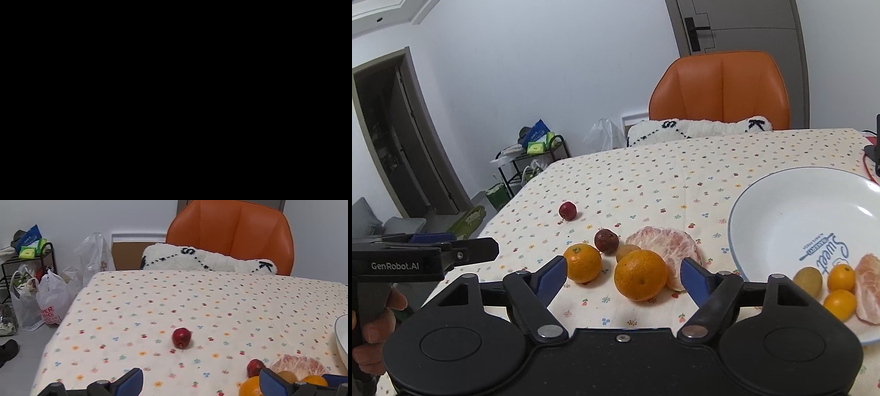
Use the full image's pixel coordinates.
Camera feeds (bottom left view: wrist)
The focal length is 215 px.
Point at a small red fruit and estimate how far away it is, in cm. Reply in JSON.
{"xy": [181, 338], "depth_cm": 25.7}
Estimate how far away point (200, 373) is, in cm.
23.7
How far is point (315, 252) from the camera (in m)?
1.28
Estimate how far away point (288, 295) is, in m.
0.44
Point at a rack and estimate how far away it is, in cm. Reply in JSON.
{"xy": [23, 258], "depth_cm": 111.3}
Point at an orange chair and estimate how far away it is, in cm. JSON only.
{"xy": [229, 237], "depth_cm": 78.9}
